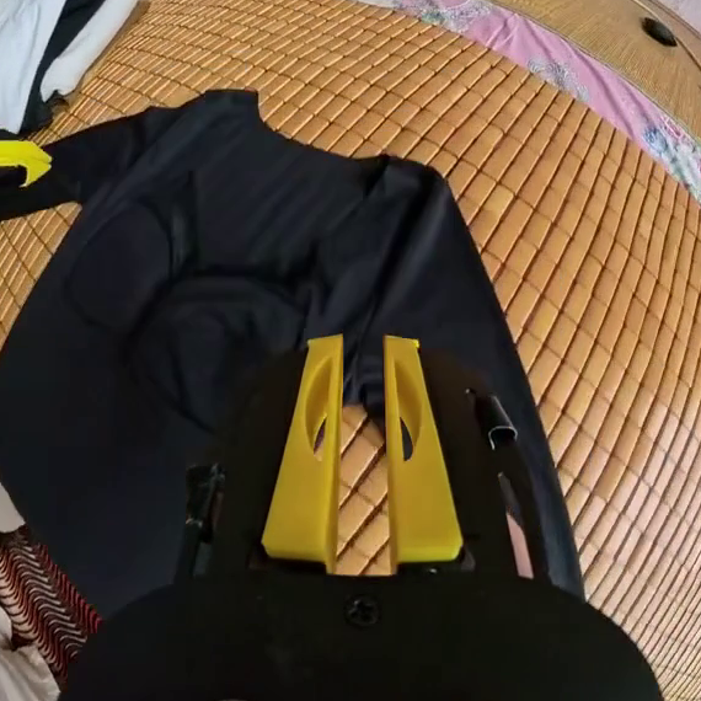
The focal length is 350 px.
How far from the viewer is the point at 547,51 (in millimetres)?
375

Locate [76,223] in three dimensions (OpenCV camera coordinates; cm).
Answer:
(-32.9, -14.8, 32.3)

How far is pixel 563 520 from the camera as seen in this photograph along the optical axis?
0.257m

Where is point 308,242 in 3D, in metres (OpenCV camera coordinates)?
(-0.041, -0.102, 0.320)

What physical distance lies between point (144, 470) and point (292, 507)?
1.014 feet

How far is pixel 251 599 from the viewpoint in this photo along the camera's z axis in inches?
1.84

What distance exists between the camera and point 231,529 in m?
0.062

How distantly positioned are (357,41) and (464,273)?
0.394 metres

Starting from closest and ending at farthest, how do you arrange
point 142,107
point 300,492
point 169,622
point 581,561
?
point 169,622 → point 300,492 → point 581,561 → point 142,107

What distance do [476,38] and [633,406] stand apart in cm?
55.5

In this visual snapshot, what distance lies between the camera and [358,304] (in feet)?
0.989

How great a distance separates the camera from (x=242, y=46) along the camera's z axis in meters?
0.384

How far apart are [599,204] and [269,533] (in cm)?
44.6

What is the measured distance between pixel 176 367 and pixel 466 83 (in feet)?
1.566

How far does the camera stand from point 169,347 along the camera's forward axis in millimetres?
301

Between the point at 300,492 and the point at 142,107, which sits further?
the point at 142,107

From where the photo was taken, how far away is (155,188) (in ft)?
1.100

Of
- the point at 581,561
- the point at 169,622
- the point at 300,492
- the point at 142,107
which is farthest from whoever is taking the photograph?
the point at 142,107

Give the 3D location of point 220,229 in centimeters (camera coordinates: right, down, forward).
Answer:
(-13.4, -12.3, 32.9)

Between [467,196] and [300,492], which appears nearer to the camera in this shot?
[300,492]

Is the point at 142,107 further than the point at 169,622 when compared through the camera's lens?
Yes

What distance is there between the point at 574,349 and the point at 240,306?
12.48 inches

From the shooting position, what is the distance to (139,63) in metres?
0.395
